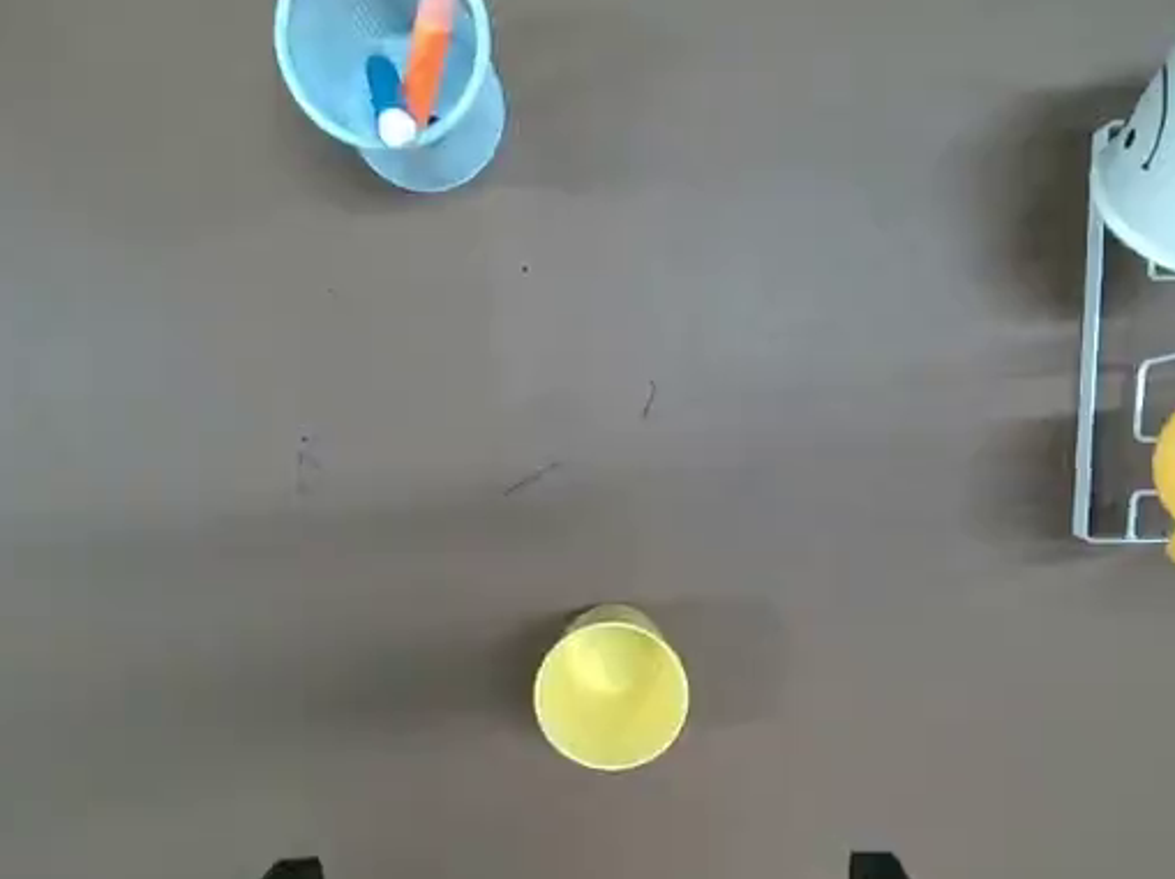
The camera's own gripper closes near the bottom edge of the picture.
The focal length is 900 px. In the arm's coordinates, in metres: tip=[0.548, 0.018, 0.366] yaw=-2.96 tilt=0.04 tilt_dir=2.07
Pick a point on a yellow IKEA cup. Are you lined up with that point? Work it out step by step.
Yellow IKEA cup: at (612, 681)
Spot straight below the gripper: (623, 543)
Offset right in the image ≈ -0.005 m
Offset up in the image ≈ -0.066 m
Image right, in the arm's axes = (cos(yaw), sin(yaw)) = (cos(-2.96), sin(-2.96)) = (-0.984, -0.181)
Image up, in the arm's axes = (-sin(yaw), cos(yaw)) = (0.181, -0.984)
Move = offset right · image right + offset up · image up = -0.005 · (-0.984, -0.181) + (-0.066) · (0.181, -0.984) = (-0.007, 0.066) m
Goal = tip + move = (0.548, 0.018) + (-0.007, 0.066) = (0.541, 0.084) m
Length of the move = √((-0.007)² + 0.066²) = 0.066 m
Lined up (within 0.02 m)? 0.066 ≥ 0.02, so no
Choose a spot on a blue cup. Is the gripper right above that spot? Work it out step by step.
Blue cup: at (331, 33)
Spot straight below the gripper: (623, 543)
Offset right in the image ≈ -0.130 m
Offset up in the image ≈ 0.246 m
Image right, in the arm's axes = (cos(yaw), sin(yaw)) = (cos(-2.96), sin(-2.96)) = (-0.984, -0.181)
Image up, in the arm's axes = (-sin(yaw), cos(yaw)) = (0.181, -0.984)
Move = offset right · image right + offset up · image up = -0.130 · (-0.984, -0.181) + 0.246 · (0.181, -0.984) = (0.172, -0.219) m
Goal = tip + move = (0.548, 0.018) + (0.172, -0.219) = (0.720, -0.201) m
Length of the move = √(0.172² + (-0.219)²) = 0.278 m
Lined up (within 0.02 m)? 0.278 ≥ 0.02, so no
